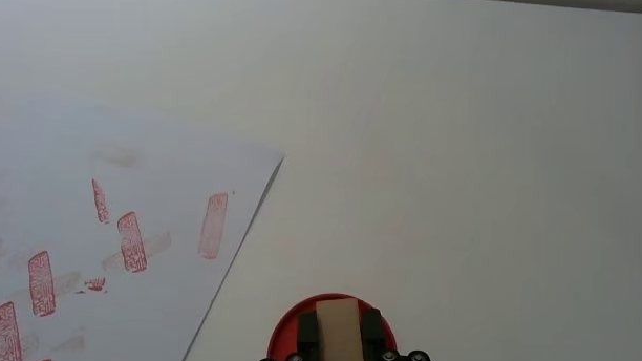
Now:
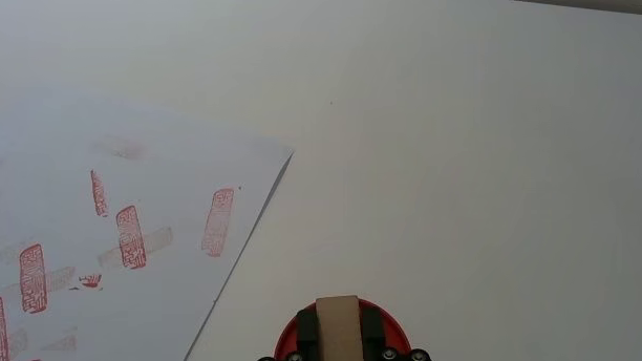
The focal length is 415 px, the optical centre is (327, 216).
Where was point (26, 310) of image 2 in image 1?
[36, 313]
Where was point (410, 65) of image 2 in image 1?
[396, 68]
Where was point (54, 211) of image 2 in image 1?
[58, 219]
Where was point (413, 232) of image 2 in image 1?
[398, 231]
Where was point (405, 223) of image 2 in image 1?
[390, 222]
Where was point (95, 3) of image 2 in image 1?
[91, 14]
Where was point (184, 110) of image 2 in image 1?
[178, 118]
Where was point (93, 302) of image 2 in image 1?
[98, 305]
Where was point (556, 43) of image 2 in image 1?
[537, 43]
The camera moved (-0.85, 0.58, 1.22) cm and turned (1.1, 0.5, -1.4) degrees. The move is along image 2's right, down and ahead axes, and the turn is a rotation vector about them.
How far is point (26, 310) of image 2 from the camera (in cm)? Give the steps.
Match in image 1: (36, 313)
Lens distortion: small
With the camera's turn undone = (36, 313) rotated by (-1.1, -0.5, 1.4) degrees = (27, 315)
Parallax in y = 315 - 310 = 5 px, too small to triangulate
Estimated depth: about 21.3 cm
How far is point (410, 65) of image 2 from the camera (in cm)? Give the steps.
Match in image 1: (396, 68)
Lens distortion: small
With the camera's turn undone = (396, 68) rotated by (-1.1, -0.5, 1.4) degrees = (395, 79)
Parallax in x = 395 - 410 = -15 px
Pixels from centre = 395 - 327 = 68 px
Depth = (focal length * move right - pixels from centre * move ahead) / parallax = (415 * (-0.85) - 68 * 1.22) / (-15) = (-352.75 - 82.96) / (-15) = -435.71 / (-15) = 29.0 cm
